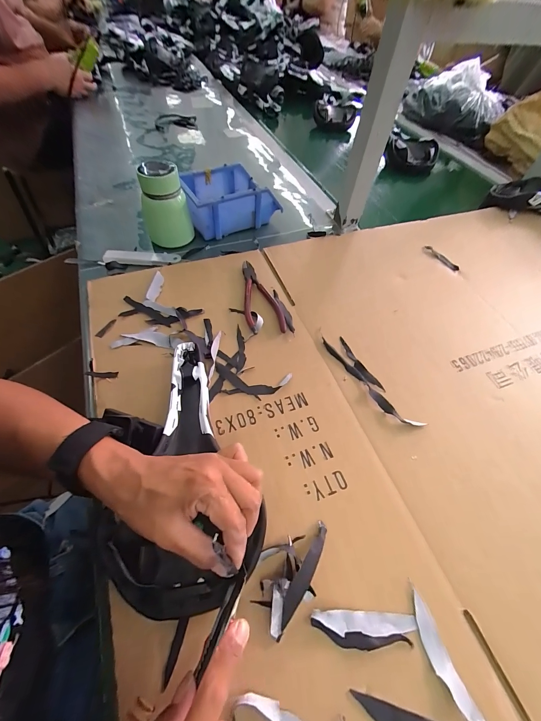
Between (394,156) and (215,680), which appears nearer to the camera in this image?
(215,680)

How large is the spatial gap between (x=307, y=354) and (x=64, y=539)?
0.40 metres

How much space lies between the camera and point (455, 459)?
1.100 feet

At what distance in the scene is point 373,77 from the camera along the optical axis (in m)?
0.42

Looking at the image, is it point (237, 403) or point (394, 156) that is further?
point (394, 156)

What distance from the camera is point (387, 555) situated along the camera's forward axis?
27.5 cm

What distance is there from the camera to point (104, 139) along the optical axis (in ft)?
2.75

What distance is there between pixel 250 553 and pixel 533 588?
0.27 m

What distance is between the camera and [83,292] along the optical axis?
45.9 centimetres

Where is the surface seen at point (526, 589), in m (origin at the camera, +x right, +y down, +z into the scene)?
(0.243, 0.217, 0.266)

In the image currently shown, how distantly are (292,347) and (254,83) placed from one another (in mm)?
1098

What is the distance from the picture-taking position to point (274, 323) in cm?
42.5

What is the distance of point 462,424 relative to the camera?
0.36 metres

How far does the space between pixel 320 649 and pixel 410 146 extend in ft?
3.66

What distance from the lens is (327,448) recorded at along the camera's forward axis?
0.33 meters

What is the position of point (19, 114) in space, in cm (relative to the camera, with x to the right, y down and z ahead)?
(-83.3, -81.9, 93.2)

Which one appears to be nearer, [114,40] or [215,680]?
[215,680]

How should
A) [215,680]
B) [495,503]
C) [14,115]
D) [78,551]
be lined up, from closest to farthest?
1. [215,680]
2. [495,503]
3. [78,551]
4. [14,115]

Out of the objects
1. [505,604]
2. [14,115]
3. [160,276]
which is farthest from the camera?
[14,115]

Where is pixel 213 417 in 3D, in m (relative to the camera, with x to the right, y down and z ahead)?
(-0.069, 0.069, 0.340)

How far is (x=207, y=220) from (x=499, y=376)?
537 millimetres

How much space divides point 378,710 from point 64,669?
0.29m

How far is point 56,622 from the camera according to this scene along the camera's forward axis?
290mm
